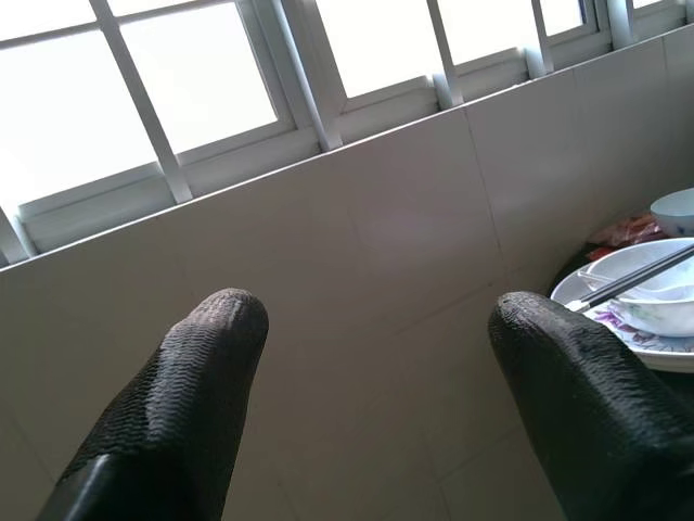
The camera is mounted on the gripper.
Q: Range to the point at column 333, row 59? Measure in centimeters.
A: Around 53.2cm
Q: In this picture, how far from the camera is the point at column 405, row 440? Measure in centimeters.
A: Around 54.2cm
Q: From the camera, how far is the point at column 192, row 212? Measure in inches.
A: Around 16.3in
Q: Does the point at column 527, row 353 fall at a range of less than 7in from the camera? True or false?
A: True
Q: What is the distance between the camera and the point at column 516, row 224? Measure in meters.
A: Around 0.566m
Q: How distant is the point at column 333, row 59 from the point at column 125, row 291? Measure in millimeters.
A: Around 354mm
